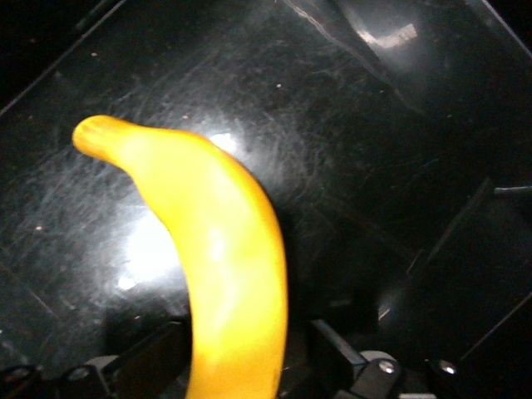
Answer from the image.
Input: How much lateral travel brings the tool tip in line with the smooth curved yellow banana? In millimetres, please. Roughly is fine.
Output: 7 mm left.
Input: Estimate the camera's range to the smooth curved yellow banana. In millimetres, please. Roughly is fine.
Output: 108 mm.
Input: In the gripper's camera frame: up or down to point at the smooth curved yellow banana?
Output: Up.
